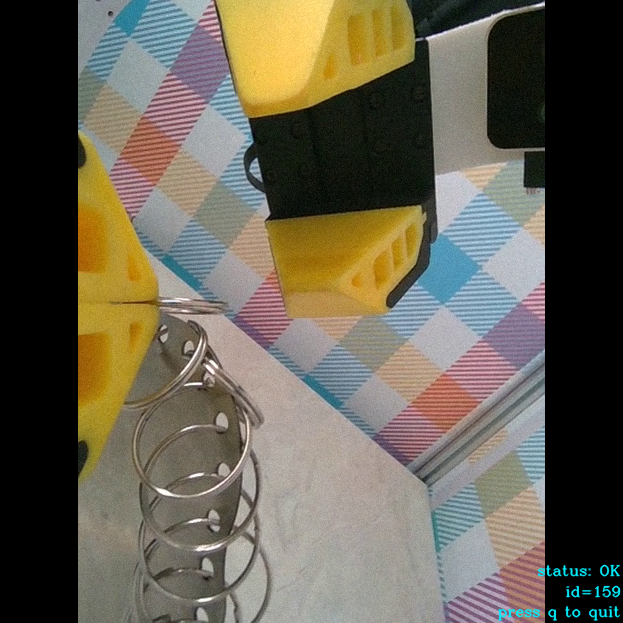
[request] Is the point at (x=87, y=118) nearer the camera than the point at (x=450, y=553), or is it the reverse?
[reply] That's the point at (x=450, y=553).
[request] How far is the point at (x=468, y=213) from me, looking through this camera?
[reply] Around 70.2 cm.
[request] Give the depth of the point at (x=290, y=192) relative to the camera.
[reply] That's 17.6 cm.
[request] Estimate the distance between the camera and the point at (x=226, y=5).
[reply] It's roughly 9.6 cm from the lens.
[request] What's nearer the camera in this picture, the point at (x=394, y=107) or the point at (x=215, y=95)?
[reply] The point at (x=394, y=107) is closer to the camera.
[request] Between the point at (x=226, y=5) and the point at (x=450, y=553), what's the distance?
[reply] Around 73.6 cm.
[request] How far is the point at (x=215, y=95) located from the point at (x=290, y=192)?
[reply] That's roughly 63.4 cm.
